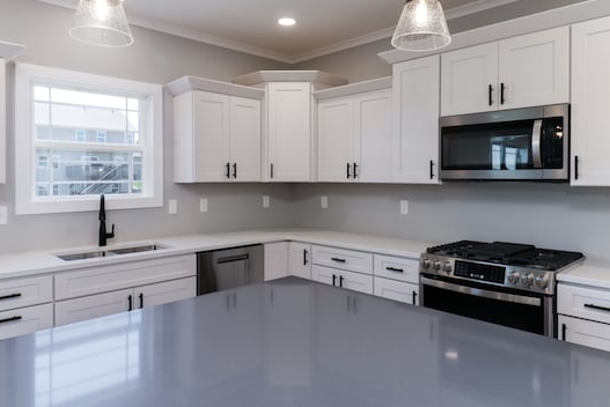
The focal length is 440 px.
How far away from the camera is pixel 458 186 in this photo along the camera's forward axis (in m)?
3.37

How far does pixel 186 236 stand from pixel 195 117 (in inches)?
39.5

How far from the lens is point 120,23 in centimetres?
140

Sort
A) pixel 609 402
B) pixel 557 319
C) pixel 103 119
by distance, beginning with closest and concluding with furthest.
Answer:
pixel 609 402 < pixel 557 319 < pixel 103 119

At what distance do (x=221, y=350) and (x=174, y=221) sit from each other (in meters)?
2.70

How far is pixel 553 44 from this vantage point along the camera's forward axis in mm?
2519

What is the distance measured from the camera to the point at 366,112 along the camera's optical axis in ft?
11.6

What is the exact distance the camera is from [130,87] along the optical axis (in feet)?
11.0

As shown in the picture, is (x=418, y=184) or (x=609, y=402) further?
(x=418, y=184)

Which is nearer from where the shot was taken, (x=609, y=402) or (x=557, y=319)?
(x=609, y=402)

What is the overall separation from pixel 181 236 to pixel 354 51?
228cm

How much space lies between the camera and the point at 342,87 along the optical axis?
362cm

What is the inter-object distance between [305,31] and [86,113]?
1907 mm

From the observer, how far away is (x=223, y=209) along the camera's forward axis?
13.2ft

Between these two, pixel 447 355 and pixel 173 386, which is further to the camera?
pixel 447 355

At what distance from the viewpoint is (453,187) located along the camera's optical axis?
341cm

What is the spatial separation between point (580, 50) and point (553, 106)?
0.32 metres

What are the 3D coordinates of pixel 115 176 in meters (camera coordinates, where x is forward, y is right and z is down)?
(3.41, -1.50, -0.22)

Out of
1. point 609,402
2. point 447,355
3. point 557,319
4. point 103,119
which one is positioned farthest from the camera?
point 103,119

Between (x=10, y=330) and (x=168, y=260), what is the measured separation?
3.17ft

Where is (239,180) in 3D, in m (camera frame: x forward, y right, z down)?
(3.74, -0.57, -0.20)

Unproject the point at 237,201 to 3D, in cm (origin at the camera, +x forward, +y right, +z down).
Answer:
(414, -64, -2)

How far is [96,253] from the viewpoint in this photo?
3080 millimetres
